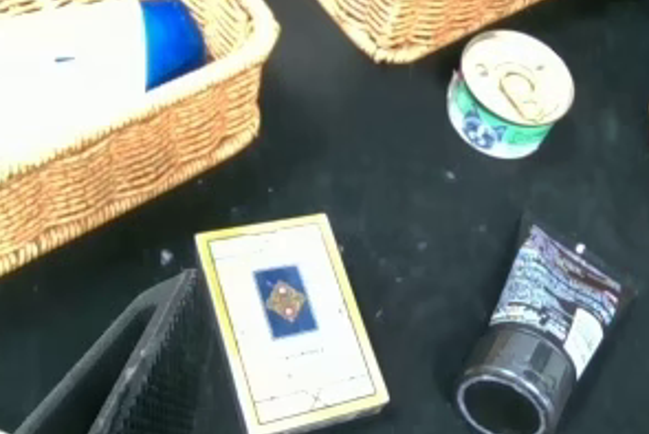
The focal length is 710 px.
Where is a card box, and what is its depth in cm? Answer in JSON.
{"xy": [291, 327], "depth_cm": 31.1}
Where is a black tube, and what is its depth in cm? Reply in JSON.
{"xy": [542, 333], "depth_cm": 31.4}
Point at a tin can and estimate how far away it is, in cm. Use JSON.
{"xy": [509, 91], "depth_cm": 37.7}
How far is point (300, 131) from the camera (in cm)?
37.0
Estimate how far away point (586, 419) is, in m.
0.34
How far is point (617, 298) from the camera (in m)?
0.37
